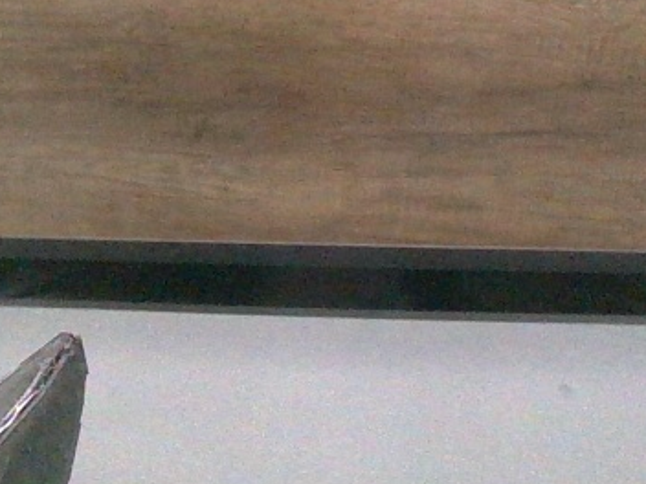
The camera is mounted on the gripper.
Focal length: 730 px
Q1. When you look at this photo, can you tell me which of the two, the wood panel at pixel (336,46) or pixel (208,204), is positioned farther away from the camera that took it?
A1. pixel (208,204)

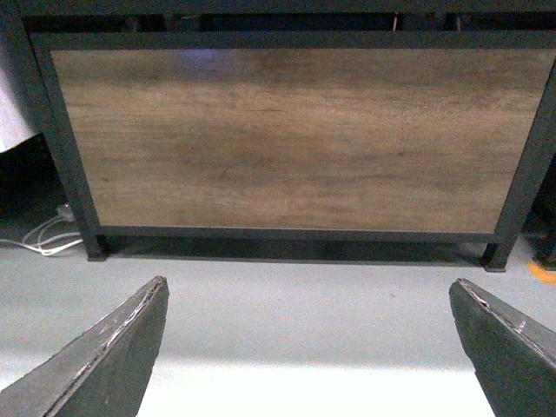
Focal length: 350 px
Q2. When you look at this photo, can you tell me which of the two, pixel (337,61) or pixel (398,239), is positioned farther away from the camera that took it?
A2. pixel (398,239)

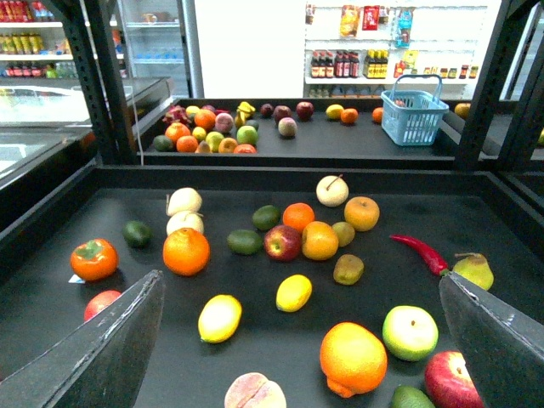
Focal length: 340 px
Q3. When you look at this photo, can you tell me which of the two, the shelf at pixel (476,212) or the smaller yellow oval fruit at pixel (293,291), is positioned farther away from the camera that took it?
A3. the shelf

